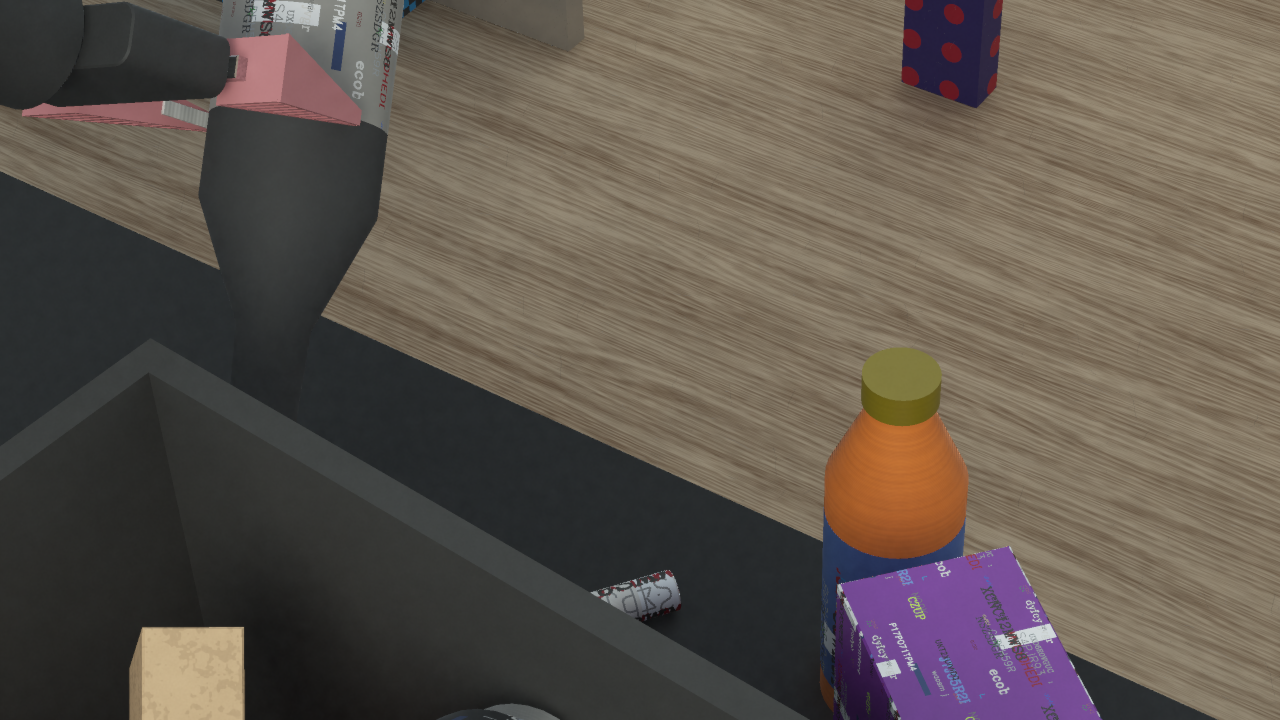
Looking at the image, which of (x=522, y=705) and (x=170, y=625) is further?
(x=170, y=625)

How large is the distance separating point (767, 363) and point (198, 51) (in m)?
1.524

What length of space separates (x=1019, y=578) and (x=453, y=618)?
0.198 metres

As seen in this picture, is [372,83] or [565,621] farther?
[372,83]

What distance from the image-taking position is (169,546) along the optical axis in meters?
0.942

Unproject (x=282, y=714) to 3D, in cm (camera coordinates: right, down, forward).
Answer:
(-14.0, 13.9, 98.0)

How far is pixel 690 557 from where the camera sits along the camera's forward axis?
1.118 metres

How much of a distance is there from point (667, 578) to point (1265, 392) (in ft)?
4.689

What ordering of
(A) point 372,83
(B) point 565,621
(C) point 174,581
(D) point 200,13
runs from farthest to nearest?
(D) point 200,13, (A) point 372,83, (C) point 174,581, (B) point 565,621

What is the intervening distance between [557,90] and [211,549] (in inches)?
74.33

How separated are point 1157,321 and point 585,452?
1.406 m

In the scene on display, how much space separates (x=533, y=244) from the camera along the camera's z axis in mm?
2588

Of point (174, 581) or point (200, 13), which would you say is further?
point (200, 13)

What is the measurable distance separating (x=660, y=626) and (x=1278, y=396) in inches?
56.22

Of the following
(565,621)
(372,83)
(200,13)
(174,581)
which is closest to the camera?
(565,621)

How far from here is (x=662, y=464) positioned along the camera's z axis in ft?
7.677

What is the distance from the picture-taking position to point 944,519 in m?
0.962

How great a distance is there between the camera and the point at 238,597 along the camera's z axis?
0.946 m

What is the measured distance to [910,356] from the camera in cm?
94.9

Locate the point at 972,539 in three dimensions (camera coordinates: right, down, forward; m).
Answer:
(0.300, 0.162, 2.255)

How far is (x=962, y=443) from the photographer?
2.348m

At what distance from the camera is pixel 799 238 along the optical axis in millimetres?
2581

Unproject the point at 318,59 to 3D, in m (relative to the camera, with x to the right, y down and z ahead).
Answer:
(-0.133, -0.124, 1.032)
